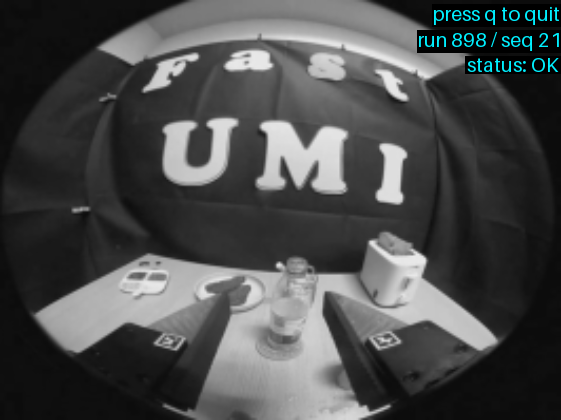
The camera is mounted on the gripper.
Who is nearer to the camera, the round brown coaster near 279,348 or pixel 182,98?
the round brown coaster near 279,348
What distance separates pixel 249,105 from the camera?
63.2 centimetres
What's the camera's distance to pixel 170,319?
8.6 centimetres
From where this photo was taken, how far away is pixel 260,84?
62.3 centimetres
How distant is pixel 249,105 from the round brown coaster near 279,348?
84.5 centimetres
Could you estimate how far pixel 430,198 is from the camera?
74.2 centimetres
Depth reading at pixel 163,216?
65.6 centimetres
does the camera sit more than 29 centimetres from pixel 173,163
yes
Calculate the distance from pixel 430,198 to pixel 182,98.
127.1 centimetres
